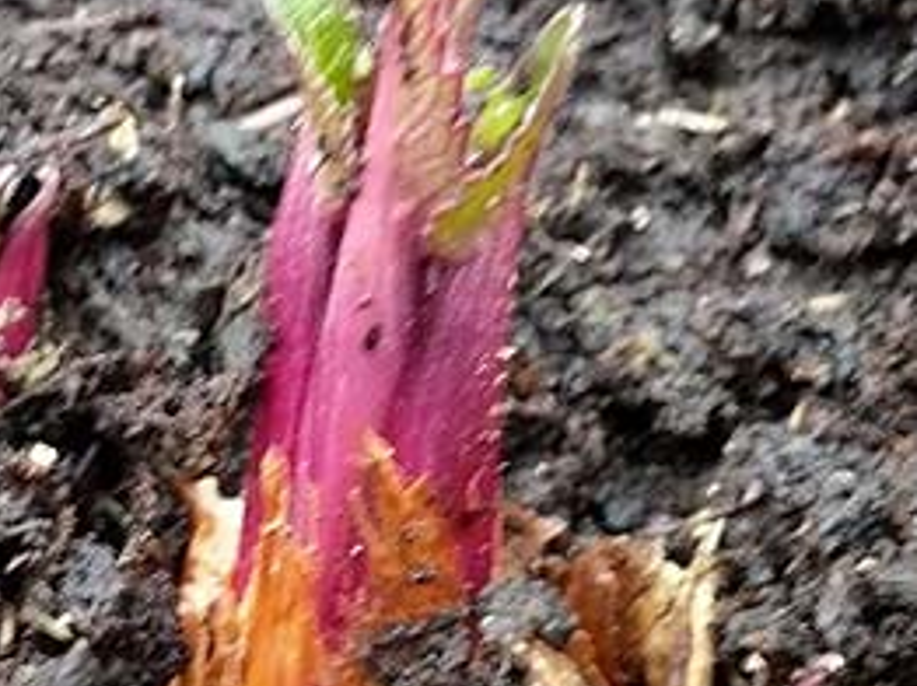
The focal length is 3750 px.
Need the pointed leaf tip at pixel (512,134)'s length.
around 0.024 m

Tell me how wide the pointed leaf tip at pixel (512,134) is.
around 0.006 m

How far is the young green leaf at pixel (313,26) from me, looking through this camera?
around 0.318 m

